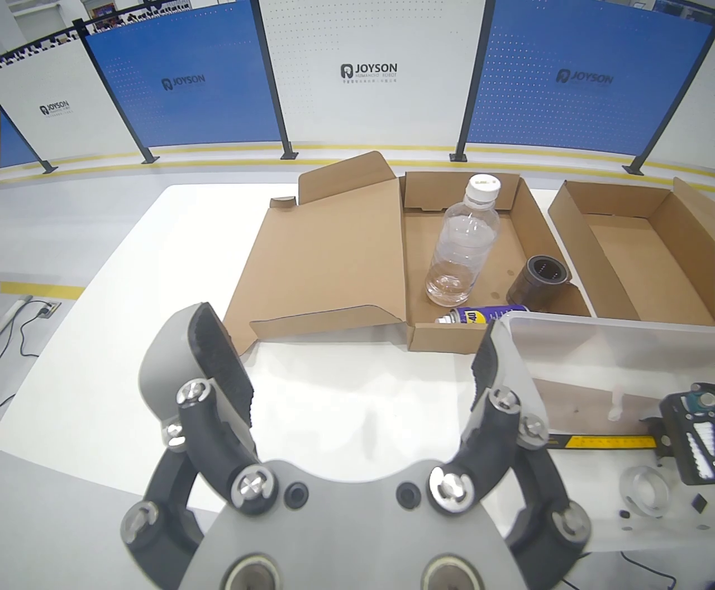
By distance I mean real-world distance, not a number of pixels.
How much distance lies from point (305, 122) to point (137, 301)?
2.303m

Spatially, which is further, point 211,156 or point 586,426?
point 211,156

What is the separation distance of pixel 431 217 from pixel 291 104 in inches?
87.59

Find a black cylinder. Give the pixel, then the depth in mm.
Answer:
[539,281], 326 mm

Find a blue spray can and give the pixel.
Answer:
(482, 317)

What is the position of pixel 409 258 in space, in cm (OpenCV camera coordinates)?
(9.8, -8.1, 45.2)

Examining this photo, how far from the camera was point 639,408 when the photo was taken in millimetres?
294

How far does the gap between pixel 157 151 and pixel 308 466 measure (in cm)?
339.5

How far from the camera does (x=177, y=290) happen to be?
17.62 inches

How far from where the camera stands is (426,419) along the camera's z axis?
309 millimetres

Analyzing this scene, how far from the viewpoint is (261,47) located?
5.845 ft

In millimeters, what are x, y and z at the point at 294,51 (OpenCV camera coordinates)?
(-404, -1797, 1780)

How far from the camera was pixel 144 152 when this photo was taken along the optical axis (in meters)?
2.532

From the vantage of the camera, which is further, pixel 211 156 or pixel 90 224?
pixel 211 156

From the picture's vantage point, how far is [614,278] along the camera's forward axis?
1.094ft

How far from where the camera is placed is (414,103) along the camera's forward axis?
1948 mm

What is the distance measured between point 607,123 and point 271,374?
286.5 cm

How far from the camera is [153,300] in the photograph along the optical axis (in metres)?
0.439

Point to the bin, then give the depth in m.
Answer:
[603,336], 0.274 m

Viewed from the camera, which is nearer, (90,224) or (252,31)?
(252,31)

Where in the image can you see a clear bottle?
(463,246)
